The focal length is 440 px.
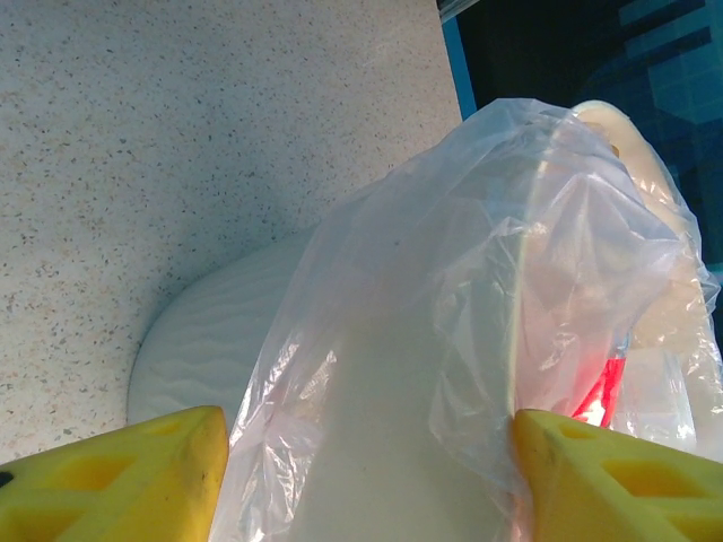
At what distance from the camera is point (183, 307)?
0.983 feet

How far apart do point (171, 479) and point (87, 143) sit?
318 mm

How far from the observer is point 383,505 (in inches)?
3.83

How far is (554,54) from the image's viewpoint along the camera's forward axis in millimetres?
630

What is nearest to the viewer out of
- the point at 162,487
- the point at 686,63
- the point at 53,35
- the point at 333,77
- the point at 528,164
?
the point at 162,487

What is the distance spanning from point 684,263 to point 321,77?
15.23 inches

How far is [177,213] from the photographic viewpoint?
1.149ft

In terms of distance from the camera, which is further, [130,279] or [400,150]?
[400,150]

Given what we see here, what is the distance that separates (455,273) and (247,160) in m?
0.344

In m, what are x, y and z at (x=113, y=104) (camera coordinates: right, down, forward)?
(-0.186, -0.124, 0.326)

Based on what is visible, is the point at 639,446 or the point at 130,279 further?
the point at 130,279

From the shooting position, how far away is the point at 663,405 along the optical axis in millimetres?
229

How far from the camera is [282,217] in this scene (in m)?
0.420

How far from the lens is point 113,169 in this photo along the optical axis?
1.053 ft

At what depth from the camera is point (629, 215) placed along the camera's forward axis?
120 millimetres

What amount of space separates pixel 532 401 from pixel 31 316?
30.4cm

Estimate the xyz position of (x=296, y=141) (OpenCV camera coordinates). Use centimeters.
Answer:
(-6.6, -13.0, 44.4)
